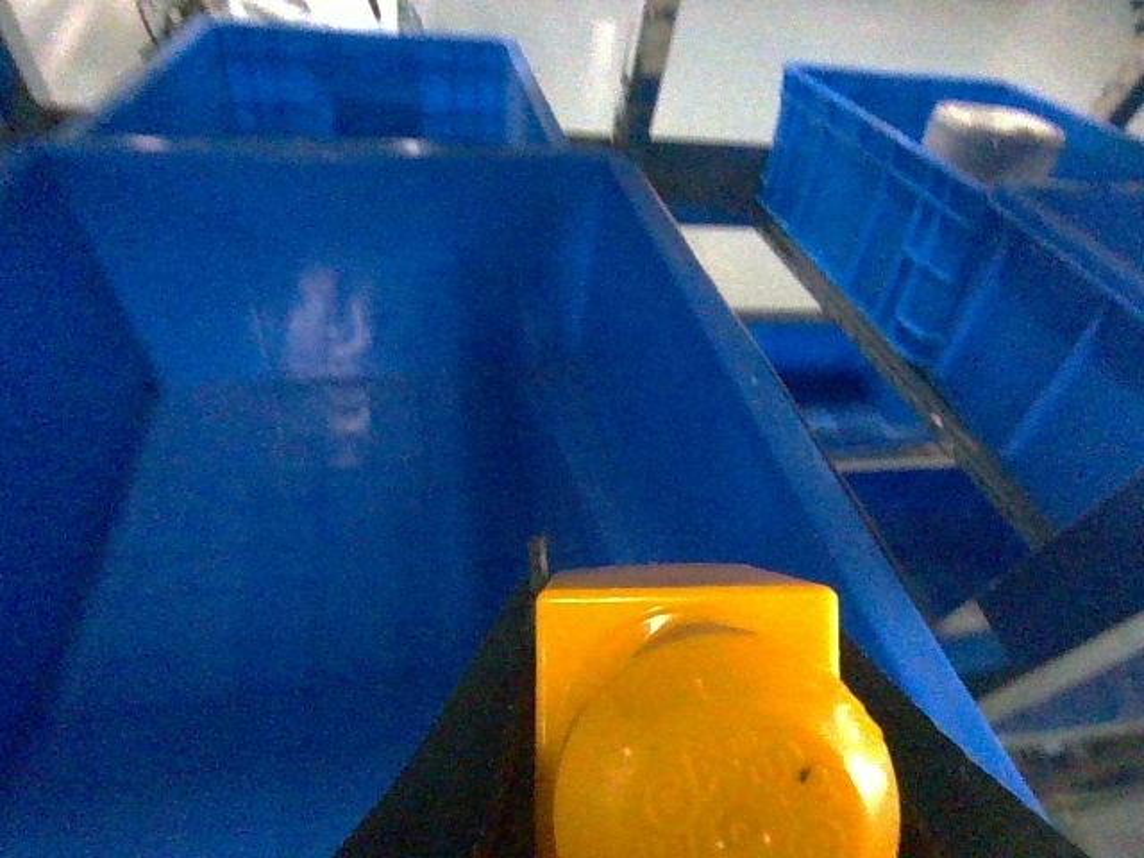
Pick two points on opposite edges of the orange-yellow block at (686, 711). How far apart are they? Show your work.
True span ≈ 3.0 cm
Opposite edges: (537, 711), (864, 711)
Apparent span = 864 − 537 = 327 px
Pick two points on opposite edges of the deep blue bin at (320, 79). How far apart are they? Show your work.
True span ≈ 34.0 cm
Opposite edges: (142, 74), (538, 87)
Apparent span = √((538 − 142)² + (87 − 74)²) = 396 px
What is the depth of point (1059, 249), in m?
0.48
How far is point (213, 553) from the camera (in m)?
0.42
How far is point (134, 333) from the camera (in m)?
0.49
